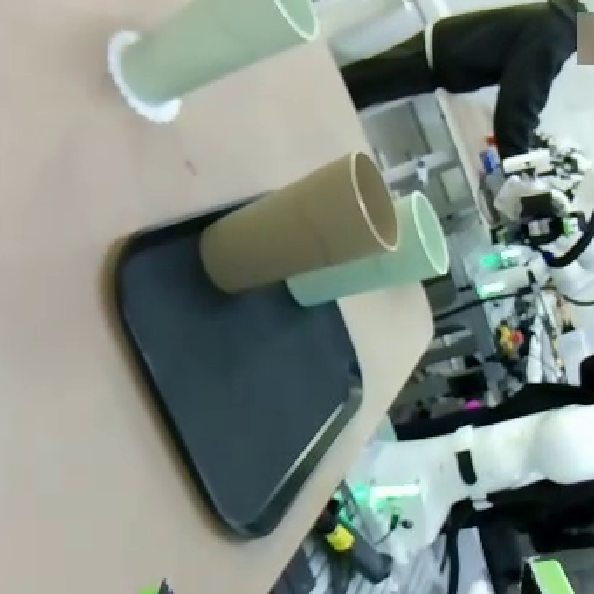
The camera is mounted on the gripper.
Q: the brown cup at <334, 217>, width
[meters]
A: ~0.071 meters
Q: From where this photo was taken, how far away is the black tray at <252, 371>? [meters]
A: ~0.574 meters
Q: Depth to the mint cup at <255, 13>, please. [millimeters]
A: ~436 millimeters
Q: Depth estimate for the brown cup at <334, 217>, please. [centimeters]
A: ~47.5 centimeters
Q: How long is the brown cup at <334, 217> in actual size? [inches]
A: ~6.6 inches
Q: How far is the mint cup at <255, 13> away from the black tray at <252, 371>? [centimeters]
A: ~30.7 centimeters
